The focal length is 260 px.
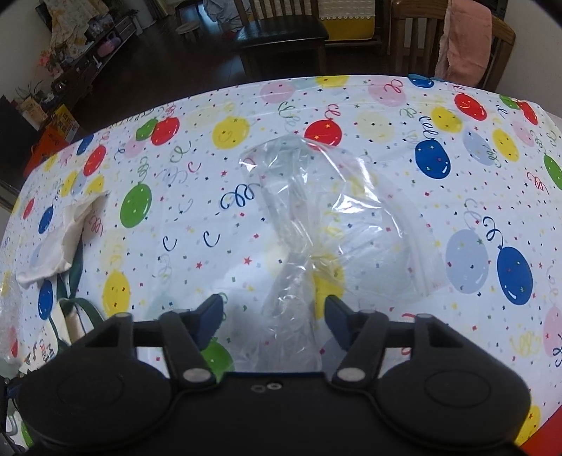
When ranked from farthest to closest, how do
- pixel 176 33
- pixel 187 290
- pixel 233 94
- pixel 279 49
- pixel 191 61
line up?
pixel 176 33 > pixel 191 61 > pixel 279 49 > pixel 233 94 > pixel 187 290

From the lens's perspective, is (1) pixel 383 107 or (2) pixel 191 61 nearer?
(1) pixel 383 107

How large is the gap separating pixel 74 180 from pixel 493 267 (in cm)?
49.3

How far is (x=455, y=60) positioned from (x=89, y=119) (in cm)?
262.6

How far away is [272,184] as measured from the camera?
216mm

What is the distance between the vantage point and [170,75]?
1699mm

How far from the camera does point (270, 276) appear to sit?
18.7cm

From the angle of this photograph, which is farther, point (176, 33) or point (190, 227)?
point (176, 33)

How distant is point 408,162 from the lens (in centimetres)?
20.2

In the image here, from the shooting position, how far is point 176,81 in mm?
1621

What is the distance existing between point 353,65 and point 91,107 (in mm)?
2361

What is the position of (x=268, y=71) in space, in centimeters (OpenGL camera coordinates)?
(-4.6, 98.8, -131.9)

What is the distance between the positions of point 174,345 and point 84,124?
2.62 metres

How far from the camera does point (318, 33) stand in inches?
34.69

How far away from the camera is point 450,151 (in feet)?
0.65

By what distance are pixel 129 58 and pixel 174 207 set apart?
3.35 meters

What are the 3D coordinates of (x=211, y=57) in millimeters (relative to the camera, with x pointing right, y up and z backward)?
(-521, 1453, -1687)

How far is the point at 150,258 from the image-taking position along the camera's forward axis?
21.2 centimetres

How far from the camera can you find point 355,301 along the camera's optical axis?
0.556 ft

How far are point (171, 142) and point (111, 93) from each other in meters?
2.52

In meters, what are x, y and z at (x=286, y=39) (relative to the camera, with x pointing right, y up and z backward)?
(0.044, 0.865, -0.899)

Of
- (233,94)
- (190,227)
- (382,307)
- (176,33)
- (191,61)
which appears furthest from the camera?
(176,33)

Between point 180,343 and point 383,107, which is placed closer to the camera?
point 180,343
